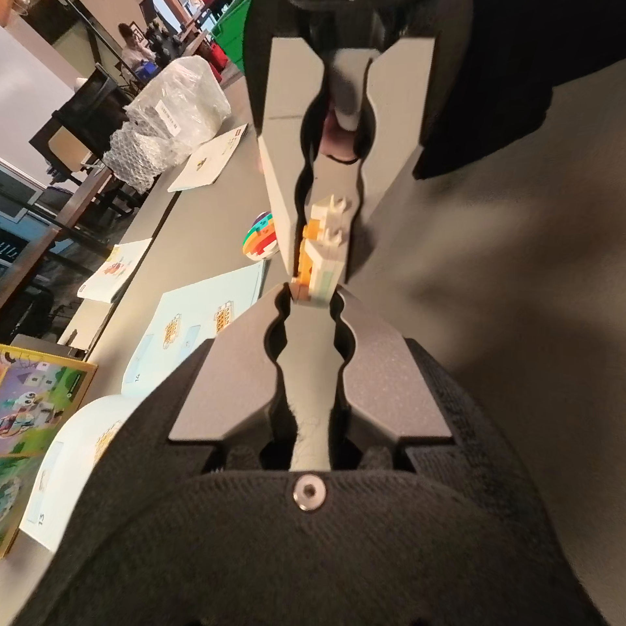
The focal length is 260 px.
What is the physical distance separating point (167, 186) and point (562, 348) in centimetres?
66.2

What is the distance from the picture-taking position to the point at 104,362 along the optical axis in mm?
340

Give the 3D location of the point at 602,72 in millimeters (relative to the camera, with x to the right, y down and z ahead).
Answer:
(176, -147, 160)

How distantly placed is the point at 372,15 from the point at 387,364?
0.471 ft

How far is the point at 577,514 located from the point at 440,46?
183 millimetres

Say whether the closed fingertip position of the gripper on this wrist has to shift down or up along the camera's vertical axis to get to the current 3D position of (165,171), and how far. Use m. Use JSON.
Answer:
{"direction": "up", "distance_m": 0.314}

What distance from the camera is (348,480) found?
0.052 metres

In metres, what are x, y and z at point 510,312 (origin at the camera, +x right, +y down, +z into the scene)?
(0.097, 0.000, 0.129)

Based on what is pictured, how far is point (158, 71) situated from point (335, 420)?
14.734ft

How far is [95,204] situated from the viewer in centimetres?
197.1

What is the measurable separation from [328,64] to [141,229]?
1.709 ft

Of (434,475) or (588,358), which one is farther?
(588,358)

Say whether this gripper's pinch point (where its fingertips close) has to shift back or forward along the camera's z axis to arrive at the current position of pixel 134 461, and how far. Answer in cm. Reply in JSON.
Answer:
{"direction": "back", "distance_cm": 9.4}

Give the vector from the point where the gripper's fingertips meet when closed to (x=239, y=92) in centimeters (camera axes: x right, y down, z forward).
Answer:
(-16.3, -47.5, 43.2)

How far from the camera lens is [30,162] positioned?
15.799 ft

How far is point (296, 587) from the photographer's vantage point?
0.130 feet

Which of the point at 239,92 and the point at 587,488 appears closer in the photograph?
the point at 587,488

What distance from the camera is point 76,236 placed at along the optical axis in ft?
6.121

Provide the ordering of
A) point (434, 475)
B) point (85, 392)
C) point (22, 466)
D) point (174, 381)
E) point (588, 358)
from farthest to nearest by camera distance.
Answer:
1. point (85, 392)
2. point (22, 466)
3. point (588, 358)
4. point (174, 381)
5. point (434, 475)

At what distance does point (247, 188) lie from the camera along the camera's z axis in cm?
34.7

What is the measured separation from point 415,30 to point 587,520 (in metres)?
0.194

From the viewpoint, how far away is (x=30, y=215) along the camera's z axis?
15.155 feet

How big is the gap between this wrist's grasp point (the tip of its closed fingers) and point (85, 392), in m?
0.352

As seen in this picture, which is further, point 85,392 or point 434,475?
point 85,392

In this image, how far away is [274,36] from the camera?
11.5 centimetres

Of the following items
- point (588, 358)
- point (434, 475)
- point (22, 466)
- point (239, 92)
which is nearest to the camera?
point (434, 475)

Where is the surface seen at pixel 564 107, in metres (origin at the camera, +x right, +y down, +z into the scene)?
(0.156, -0.127, 0.162)
